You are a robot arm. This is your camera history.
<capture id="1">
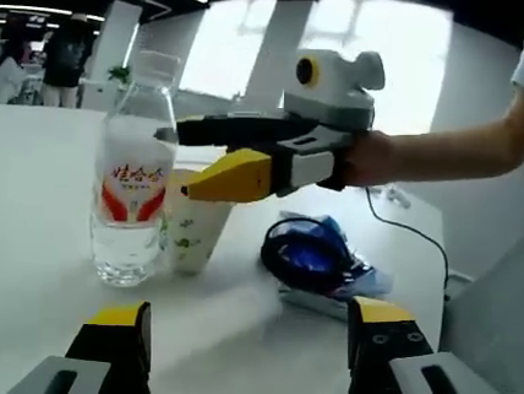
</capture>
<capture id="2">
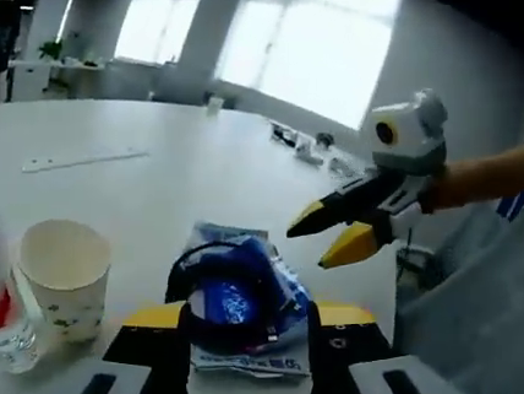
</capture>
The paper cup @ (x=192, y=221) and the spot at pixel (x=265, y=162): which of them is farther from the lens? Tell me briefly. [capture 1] The paper cup @ (x=192, y=221) is further.
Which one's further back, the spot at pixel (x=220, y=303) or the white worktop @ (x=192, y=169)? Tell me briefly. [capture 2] I think the white worktop @ (x=192, y=169).
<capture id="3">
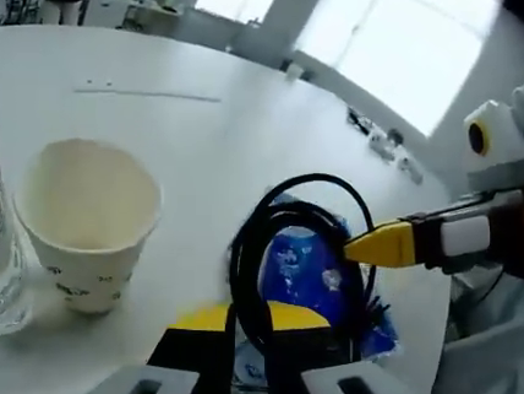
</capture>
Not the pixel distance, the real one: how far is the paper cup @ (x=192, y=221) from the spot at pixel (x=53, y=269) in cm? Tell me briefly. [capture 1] The distance is about 12.9 cm.
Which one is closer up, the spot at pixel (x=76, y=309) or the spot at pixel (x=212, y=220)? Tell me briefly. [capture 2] I'd say the spot at pixel (x=76, y=309).
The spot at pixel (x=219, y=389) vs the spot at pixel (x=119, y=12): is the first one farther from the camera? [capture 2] Nope
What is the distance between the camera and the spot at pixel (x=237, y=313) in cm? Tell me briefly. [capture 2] 22.6 cm from the camera.
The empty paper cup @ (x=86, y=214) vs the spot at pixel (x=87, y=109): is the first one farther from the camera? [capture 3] Nope
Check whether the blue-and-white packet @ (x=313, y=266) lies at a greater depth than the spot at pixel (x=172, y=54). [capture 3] Nope
